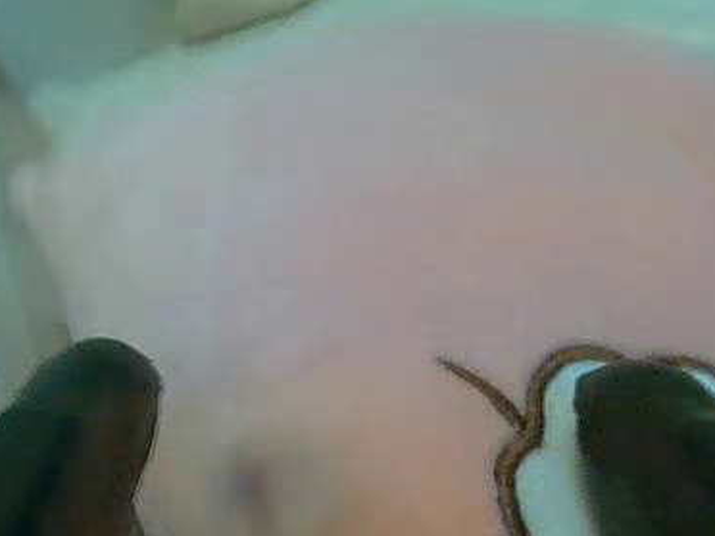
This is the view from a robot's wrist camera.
**Who is nearer to the camera, the surface at [510, 283] or the surface at [37, 385]?
A. the surface at [37, 385]
B. the surface at [510, 283]**
A

**I need to know: is the surface at [452, 500] nearer the camera than the surface at [47, 508] is?
A. No
B. Yes**
A

**Based on this photo, what's the distance between the surface at [535, 423] and the surface at [444, 510]?**
0.9 in.

**Distance from camera to the surface at [535, 423]: does it exceed 9 in?
A. Yes
B. No**
B

